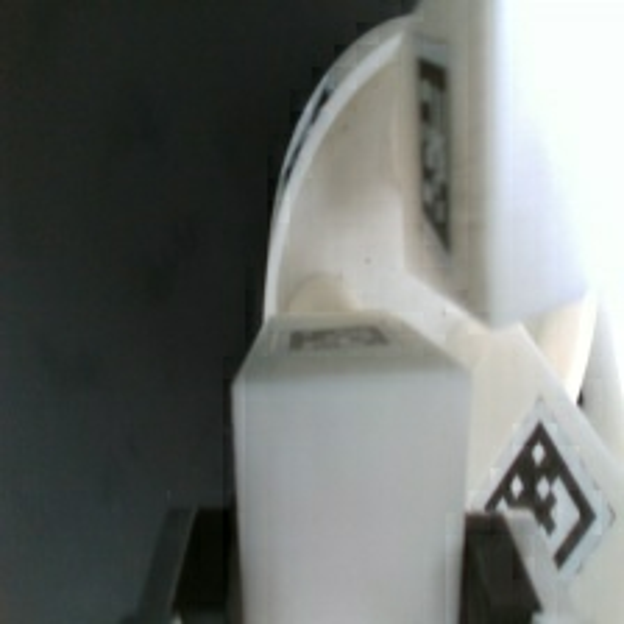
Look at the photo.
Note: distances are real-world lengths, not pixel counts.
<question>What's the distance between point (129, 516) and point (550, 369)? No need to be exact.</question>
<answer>15 centimetres</answer>
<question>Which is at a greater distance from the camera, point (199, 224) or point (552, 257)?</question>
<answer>Point (199, 224)</answer>
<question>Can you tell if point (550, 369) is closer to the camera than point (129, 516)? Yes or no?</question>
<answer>Yes</answer>
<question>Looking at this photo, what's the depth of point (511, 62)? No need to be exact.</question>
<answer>6 centimetres</answer>
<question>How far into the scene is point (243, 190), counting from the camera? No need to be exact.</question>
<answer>15 centimetres</answer>
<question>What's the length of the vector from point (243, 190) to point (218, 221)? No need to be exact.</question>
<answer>1 centimetre</answer>
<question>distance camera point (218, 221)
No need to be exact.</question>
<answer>15 centimetres</answer>
